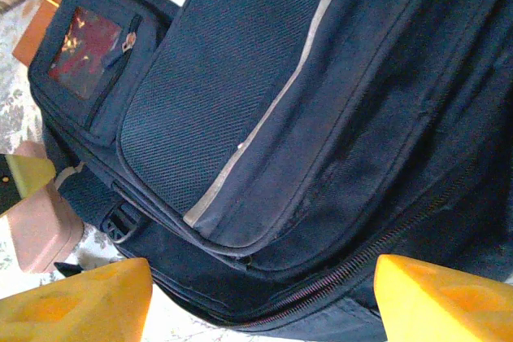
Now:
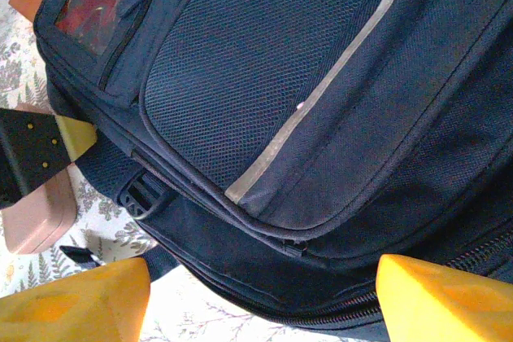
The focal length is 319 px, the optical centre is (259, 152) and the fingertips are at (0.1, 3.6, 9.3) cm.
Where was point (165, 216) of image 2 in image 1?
[140, 240]
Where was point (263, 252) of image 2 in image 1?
[219, 269]
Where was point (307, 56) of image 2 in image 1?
[246, 105]
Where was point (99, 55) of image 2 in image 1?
[85, 101]
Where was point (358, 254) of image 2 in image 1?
[290, 266]
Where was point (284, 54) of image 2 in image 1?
[228, 103]
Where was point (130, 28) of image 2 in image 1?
[112, 78]
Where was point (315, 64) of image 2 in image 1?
[251, 111]
